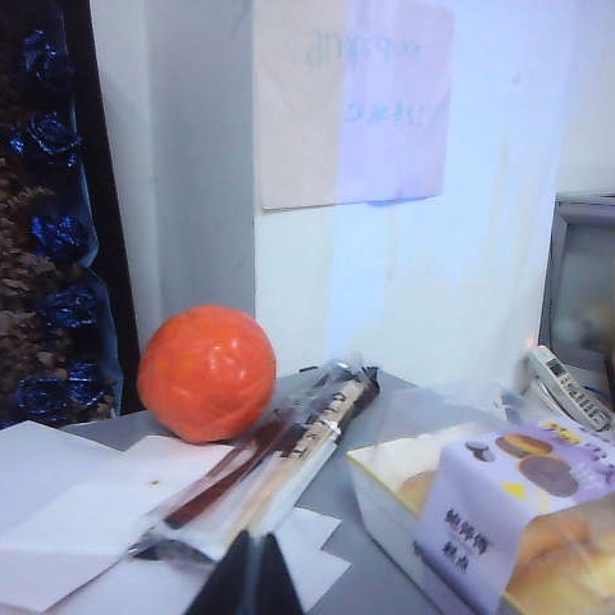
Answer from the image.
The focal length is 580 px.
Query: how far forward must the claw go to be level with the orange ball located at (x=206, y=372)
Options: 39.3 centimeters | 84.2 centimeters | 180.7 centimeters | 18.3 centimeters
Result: 18.3 centimeters
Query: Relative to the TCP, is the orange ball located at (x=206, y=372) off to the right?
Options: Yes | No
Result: No
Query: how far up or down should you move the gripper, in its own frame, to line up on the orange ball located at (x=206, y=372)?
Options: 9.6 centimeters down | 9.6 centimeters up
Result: 9.6 centimeters down
